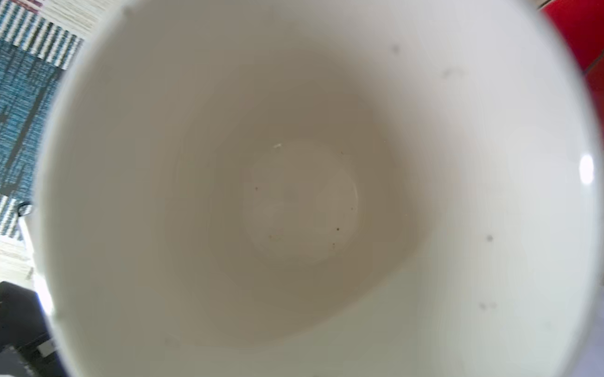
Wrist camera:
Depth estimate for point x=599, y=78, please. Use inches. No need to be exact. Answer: Point x=599, y=78 sits about 8 inches away.
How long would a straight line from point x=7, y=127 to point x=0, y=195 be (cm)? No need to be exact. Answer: Approximately 12 centimetres.
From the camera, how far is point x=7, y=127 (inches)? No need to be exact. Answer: The depth is 24 inches.
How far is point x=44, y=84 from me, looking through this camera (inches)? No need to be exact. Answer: It's roughly 25 inches from the lens.
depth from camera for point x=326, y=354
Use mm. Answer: Roughly 86 millimetres.
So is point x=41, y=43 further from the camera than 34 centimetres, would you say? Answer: yes
